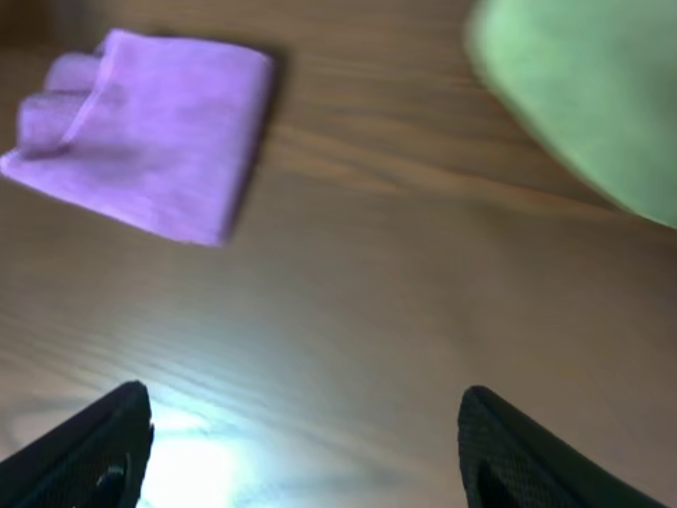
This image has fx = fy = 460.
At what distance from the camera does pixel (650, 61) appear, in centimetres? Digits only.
28.5
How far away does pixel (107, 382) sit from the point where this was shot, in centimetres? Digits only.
31.5
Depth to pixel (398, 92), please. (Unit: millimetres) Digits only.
327
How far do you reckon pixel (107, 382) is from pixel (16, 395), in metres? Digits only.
0.073
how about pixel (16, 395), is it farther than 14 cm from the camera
yep
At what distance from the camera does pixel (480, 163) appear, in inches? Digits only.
12.5
